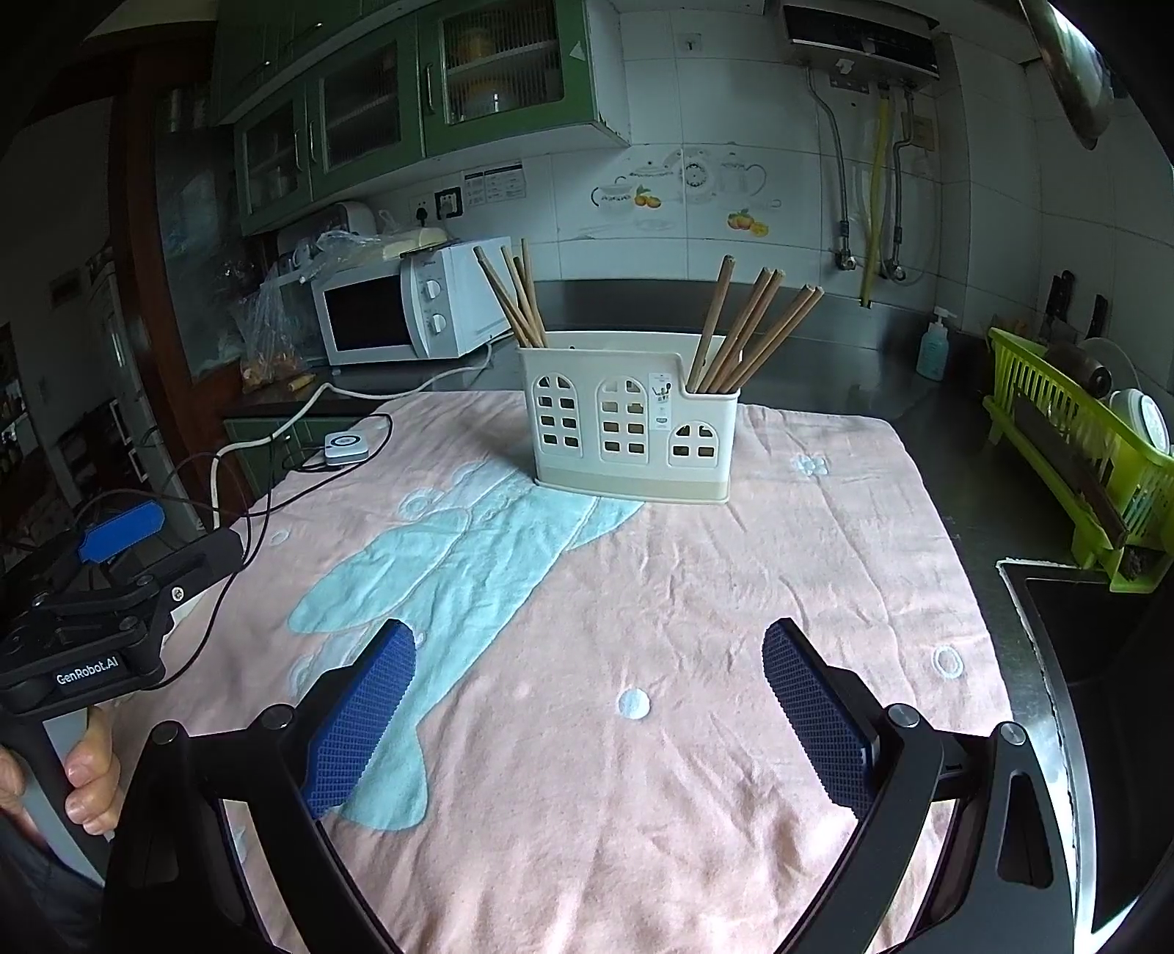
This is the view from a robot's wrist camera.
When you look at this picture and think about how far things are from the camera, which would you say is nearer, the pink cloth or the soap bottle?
pink cloth
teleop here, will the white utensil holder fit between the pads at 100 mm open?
Nope.
